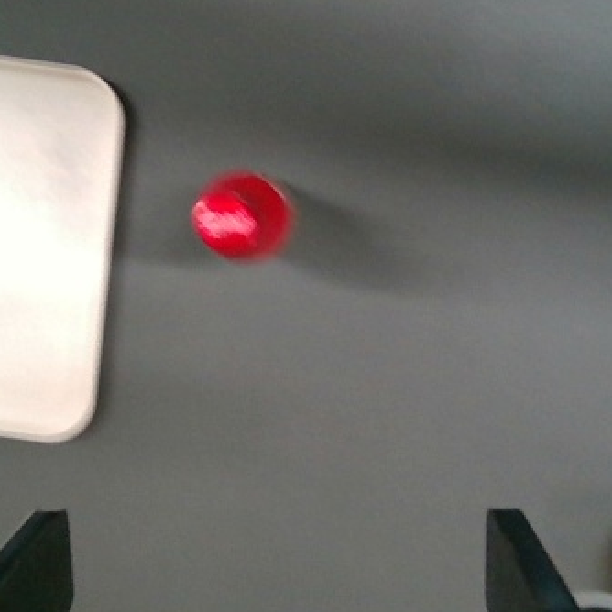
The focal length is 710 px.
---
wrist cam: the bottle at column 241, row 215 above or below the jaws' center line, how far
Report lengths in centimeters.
6.1 centimetres up.
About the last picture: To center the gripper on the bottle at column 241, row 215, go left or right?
Left.
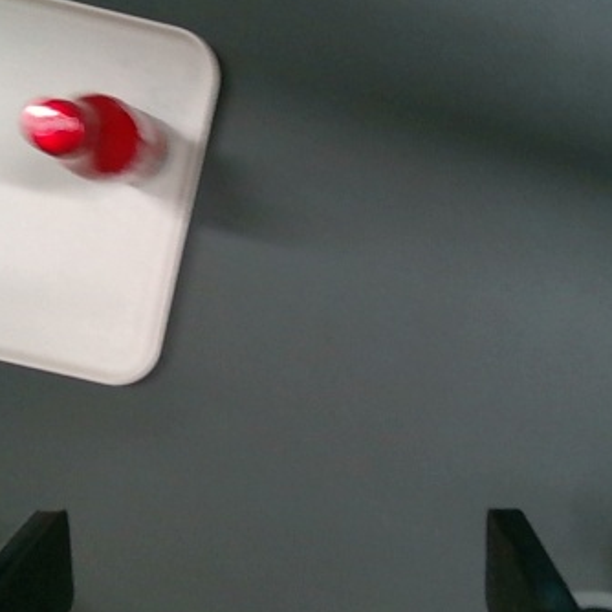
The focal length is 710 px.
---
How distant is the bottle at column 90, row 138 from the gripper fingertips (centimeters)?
26.2 centimetres.
